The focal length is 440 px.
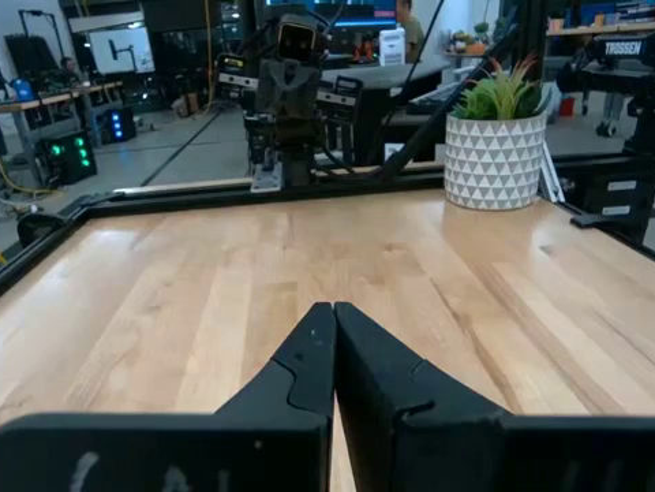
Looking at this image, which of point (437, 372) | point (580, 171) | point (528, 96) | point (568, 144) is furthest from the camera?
point (568, 144)

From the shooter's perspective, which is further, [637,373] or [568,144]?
[568,144]

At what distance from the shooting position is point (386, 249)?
560mm

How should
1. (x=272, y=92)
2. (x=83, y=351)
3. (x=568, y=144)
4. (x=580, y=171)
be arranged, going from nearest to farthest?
(x=83, y=351), (x=272, y=92), (x=580, y=171), (x=568, y=144)

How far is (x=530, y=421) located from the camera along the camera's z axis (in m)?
0.036

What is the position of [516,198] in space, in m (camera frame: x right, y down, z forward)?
(0.268, -0.067, 0.655)

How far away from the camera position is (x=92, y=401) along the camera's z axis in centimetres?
33.1

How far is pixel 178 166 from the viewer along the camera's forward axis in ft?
15.031

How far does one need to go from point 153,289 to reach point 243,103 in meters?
0.256

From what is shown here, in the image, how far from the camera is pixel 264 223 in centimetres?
66.9

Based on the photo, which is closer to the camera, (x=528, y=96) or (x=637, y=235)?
(x=528, y=96)

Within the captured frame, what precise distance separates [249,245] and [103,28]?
6107 mm

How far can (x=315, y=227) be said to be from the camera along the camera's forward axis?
0.644m

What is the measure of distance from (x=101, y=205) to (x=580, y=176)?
82.9 centimetres

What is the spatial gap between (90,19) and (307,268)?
6234mm

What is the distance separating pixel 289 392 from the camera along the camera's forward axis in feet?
0.205

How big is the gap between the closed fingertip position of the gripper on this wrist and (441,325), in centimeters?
31.7

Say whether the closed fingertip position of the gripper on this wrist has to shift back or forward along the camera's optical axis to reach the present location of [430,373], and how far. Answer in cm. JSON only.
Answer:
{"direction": "back", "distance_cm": 3.9}

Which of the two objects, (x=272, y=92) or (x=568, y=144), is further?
(x=568, y=144)

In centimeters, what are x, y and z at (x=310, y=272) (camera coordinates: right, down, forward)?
(-2.1, 3.1, 51.6)

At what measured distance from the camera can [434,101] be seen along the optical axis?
40.72 inches

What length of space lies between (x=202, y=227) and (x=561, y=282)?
481 millimetres

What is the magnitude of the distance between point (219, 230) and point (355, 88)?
280mm

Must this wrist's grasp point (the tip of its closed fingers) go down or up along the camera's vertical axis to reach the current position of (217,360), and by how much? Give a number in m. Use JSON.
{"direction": "down", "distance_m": 0.078}

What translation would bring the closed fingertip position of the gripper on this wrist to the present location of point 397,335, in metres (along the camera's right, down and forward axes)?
(0.060, 0.059, 0.286)

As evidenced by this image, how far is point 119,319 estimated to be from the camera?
0.439 meters

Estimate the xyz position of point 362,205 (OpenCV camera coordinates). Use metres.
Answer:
(0.054, -0.065, 0.722)
